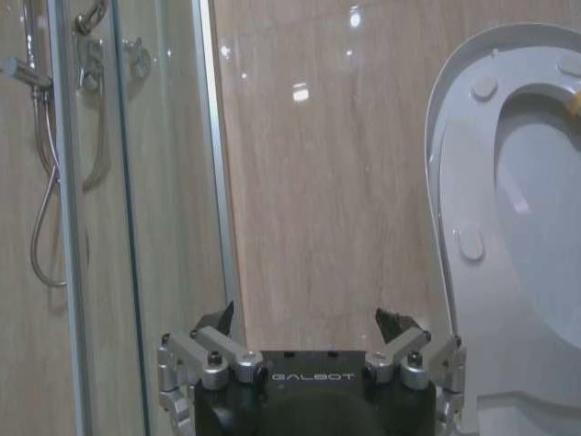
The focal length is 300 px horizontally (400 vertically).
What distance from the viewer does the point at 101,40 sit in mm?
412

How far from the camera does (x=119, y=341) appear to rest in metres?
0.383

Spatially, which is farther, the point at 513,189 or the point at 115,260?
the point at 513,189

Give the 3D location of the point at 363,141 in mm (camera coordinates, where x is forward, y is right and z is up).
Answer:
(770, 186, 147)

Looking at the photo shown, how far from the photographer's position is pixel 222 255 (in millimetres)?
752

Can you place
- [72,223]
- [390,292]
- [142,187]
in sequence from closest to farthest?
[72,223] < [142,187] < [390,292]

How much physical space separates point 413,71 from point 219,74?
513 mm

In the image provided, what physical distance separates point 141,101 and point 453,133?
19.52 inches

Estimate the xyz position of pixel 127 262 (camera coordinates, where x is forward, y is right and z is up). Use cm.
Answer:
(39.5, -21.6, -4.4)

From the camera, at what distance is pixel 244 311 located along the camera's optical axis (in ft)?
2.487

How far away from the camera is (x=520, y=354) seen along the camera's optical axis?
368 mm

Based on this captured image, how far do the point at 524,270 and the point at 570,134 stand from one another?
0.185 meters

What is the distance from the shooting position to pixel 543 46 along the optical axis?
1.699 feet

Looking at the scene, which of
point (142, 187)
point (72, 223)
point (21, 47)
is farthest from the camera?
point (21, 47)

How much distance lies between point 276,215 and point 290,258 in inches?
3.55

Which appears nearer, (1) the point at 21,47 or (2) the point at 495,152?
(2) the point at 495,152

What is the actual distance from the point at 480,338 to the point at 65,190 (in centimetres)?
52.3

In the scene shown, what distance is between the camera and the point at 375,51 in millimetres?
790

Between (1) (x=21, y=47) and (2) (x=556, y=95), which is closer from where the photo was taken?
(2) (x=556, y=95)

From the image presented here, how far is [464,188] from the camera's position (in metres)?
0.438

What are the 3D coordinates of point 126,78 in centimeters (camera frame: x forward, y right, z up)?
(43.1, -23.6, 15.0)

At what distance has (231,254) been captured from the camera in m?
0.758

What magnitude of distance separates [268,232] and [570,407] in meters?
0.591
